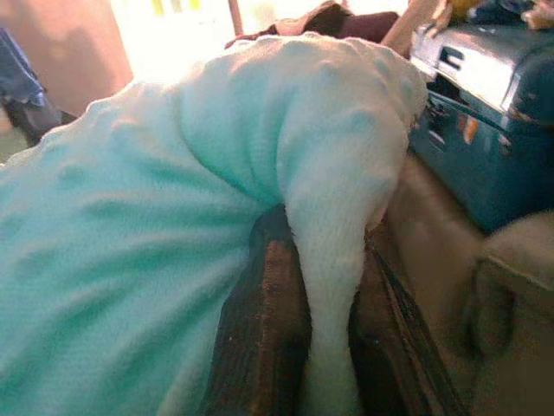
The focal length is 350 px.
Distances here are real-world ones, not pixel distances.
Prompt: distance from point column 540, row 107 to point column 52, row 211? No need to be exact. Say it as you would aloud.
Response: Fifty-six centimetres

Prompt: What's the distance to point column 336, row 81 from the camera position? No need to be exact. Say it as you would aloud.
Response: Nine centimetres

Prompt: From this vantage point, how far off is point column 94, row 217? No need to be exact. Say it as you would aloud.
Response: Ten centimetres

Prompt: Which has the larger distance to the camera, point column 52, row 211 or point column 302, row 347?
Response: Point column 52, row 211

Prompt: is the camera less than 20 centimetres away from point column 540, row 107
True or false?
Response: False

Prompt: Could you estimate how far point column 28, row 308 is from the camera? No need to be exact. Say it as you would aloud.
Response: Eight centimetres

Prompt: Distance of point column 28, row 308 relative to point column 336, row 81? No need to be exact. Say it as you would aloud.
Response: Nine centimetres

